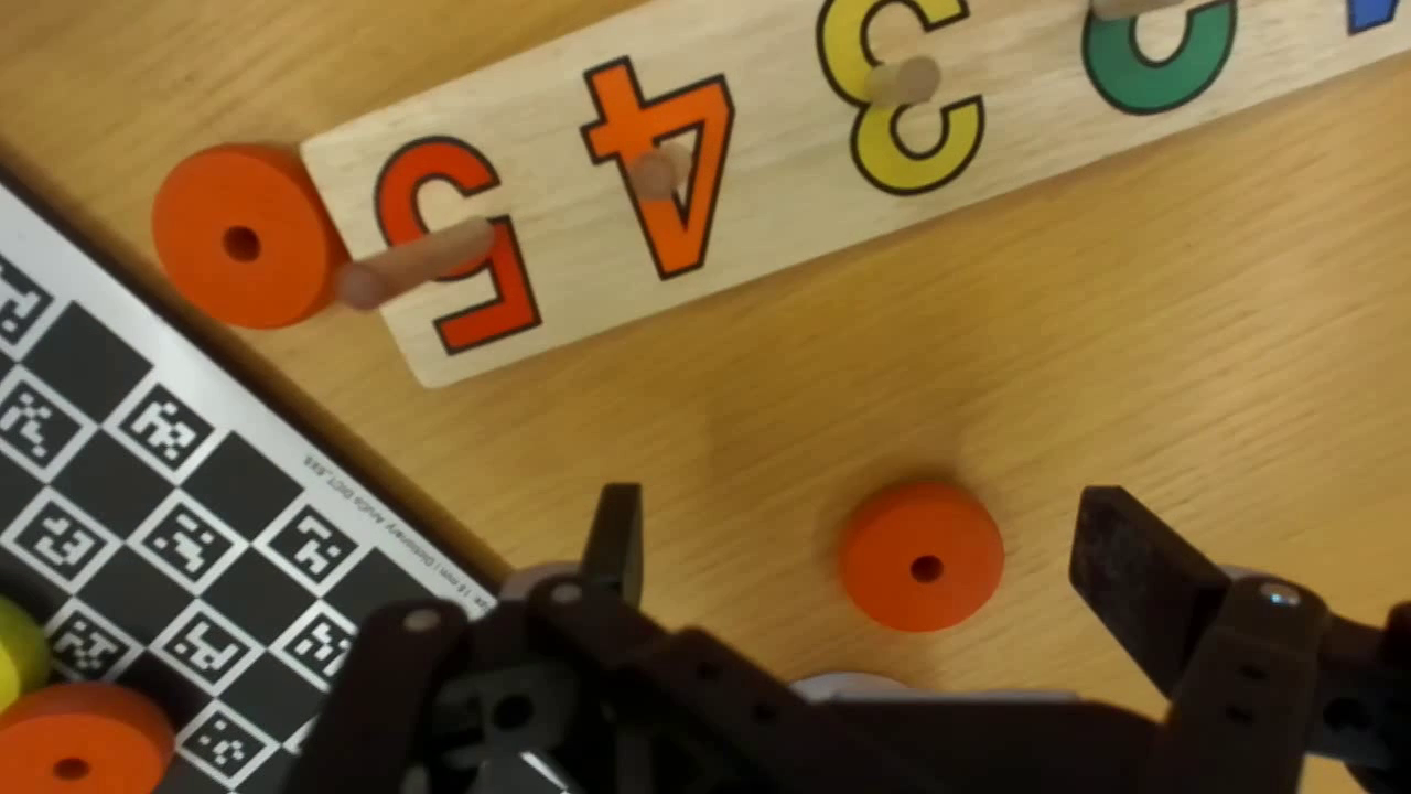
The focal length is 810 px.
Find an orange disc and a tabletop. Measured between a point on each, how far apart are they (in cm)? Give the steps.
Orange disc: at (922, 543), depth ≈ 18.4 cm
Tabletop: at (1102, 330), depth ≈ 17.6 cm
Gap in the image plane ≈ 6.0 cm
Depth gap = 18.4 - 17.6 = 0.8 cm
Distance = √(gap in the image plane² + depth gap²) = √(6.0² + 0.8²) = 6.1 cm
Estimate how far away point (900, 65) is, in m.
0.142
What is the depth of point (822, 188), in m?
0.154
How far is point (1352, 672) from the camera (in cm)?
11.0
